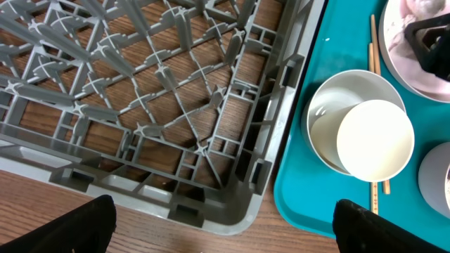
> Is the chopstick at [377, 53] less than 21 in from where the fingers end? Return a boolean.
True
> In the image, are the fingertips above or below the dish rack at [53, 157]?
Below.
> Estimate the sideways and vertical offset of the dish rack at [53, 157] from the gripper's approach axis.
Left 15.7 cm / down 4.3 cm.
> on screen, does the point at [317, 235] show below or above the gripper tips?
Below.
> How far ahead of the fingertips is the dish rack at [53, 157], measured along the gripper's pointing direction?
About 10.3 cm.
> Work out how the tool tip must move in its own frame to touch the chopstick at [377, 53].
Right 20.3 cm / up 2.8 cm / forward 24.5 cm.
